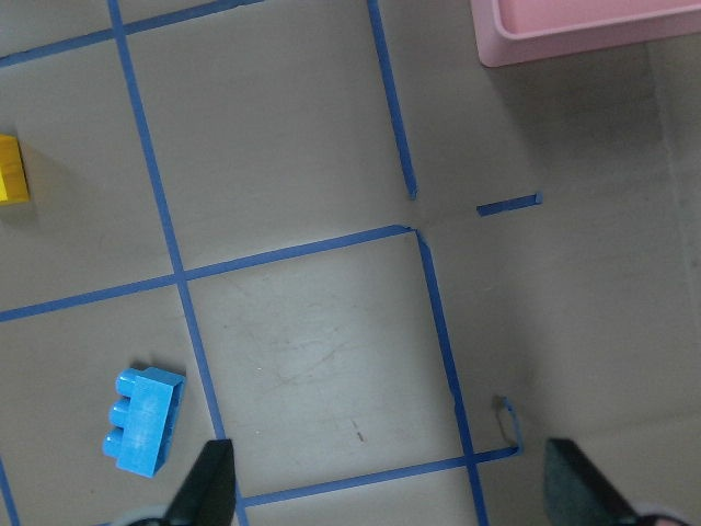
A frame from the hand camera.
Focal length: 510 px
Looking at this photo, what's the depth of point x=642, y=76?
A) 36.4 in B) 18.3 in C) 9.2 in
B) 18.3 in
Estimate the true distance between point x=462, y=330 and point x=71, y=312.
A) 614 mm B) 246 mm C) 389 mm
C) 389 mm
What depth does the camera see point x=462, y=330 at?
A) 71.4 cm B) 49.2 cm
B) 49.2 cm
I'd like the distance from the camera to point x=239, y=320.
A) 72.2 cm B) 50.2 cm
B) 50.2 cm
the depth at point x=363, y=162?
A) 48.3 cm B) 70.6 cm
A) 48.3 cm
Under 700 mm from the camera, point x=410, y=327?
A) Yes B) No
A) Yes
